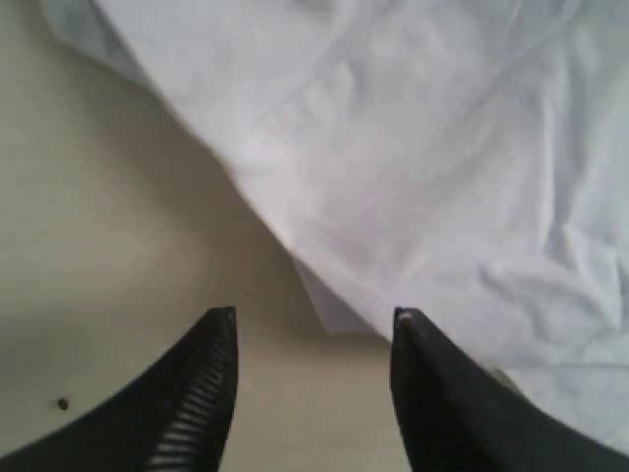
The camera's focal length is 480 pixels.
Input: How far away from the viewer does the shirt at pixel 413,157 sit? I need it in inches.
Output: 6
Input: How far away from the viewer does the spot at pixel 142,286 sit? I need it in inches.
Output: 6
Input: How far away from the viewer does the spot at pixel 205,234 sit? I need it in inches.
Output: 6
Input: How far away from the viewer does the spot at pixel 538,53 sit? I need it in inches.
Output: 6
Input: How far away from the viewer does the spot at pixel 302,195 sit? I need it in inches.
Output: 6
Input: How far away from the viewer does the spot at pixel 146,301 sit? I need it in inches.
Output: 6
